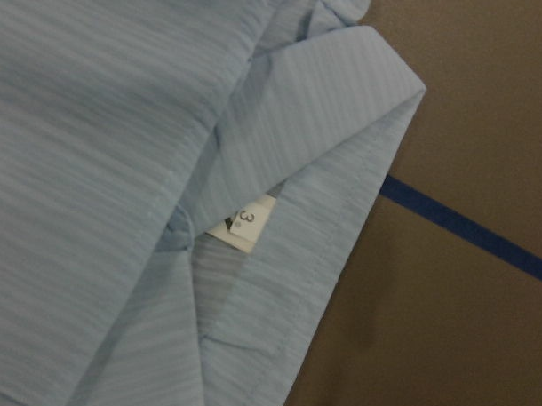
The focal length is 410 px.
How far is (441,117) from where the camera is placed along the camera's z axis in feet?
0.63

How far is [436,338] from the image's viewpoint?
0.630 feet

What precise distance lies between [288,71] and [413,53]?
64 mm

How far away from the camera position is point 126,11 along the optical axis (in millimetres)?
157

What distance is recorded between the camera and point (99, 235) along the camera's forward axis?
153mm

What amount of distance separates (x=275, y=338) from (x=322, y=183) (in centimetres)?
6.8

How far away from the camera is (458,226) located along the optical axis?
0.638 ft

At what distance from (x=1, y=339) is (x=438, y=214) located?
0.608ft

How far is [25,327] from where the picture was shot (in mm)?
148

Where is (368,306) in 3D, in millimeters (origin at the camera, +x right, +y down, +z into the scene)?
(43, 46, 184)

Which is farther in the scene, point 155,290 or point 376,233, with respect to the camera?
point 376,233

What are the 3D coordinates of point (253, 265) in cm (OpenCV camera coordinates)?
(-0.7, 2.6, 17.1)

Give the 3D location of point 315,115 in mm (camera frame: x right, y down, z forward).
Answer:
(19, -36, 172)

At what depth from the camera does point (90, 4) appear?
153mm

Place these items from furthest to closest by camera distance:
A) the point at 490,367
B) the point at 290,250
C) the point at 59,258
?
the point at 490,367, the point at 290,250, the point at 59,258

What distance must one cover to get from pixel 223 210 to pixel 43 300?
0.239 ft

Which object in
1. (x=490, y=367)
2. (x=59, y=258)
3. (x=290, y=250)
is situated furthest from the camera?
(x=490, y=367)

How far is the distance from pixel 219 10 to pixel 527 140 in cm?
16.1

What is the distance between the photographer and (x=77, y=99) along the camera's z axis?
0.15 m

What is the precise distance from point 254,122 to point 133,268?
0.244ft

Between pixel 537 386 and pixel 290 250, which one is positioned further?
pixel 537 386

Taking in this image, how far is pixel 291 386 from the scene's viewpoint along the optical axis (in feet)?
0.57

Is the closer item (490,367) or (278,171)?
(278,171)
